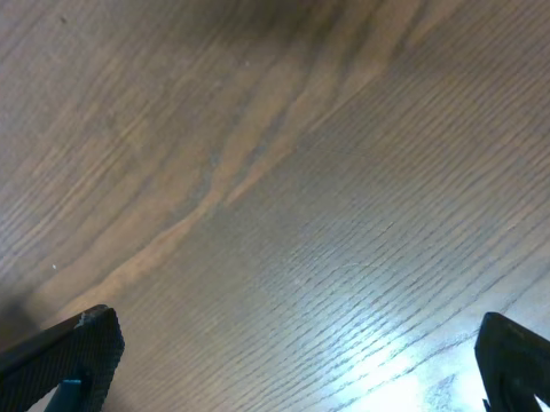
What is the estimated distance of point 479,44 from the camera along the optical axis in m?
0.205

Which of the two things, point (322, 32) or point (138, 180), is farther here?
point (138, 180)

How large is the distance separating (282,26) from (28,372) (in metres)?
0.221

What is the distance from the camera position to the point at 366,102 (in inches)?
8.88

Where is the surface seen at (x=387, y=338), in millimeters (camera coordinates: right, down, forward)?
(75, 88, 244)

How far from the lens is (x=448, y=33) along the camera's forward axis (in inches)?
8.20

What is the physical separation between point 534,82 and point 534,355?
0.191 meters

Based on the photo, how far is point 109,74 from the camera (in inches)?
10.44

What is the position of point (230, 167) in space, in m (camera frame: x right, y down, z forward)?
(-0.029, -0.026, 0.253)

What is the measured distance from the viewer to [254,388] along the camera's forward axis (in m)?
0.275

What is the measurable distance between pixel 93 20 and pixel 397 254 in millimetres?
261

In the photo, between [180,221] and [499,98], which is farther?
[180,221]

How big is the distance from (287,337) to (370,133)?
15.0 cm

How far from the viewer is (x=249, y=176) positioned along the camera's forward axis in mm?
251

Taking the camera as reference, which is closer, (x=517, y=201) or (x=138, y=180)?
(x=517, y=201)

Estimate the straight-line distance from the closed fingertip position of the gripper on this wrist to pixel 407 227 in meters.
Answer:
0.158

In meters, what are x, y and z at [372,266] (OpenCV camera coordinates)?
(0.064, 0.039, 0.239)

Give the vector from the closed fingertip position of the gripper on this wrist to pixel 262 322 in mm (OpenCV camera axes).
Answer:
(-13, 48, 170)

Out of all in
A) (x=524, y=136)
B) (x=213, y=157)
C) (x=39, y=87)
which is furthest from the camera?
(x=39, y=87)

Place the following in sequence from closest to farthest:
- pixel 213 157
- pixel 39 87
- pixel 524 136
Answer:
pixel 524 136 → pixel 213 157 → pixel 39 87

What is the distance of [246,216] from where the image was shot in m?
0.256

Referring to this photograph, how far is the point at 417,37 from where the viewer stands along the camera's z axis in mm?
213

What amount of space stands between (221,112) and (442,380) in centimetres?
23.0

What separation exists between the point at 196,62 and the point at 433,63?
150mm

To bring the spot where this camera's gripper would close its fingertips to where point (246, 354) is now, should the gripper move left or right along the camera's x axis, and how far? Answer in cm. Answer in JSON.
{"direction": "left", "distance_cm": 2.5}

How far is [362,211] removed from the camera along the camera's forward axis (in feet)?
0.774

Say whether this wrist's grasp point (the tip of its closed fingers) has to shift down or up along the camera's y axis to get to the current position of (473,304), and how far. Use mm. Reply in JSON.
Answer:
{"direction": "down", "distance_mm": 28}
